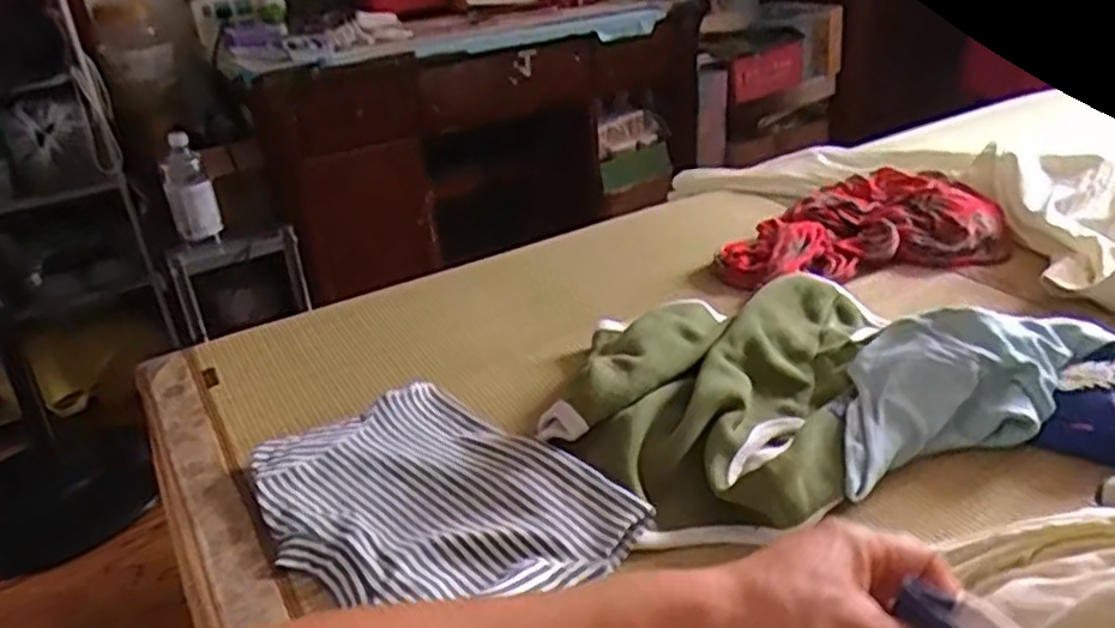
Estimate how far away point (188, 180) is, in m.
1.48
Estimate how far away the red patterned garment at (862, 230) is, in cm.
105.3
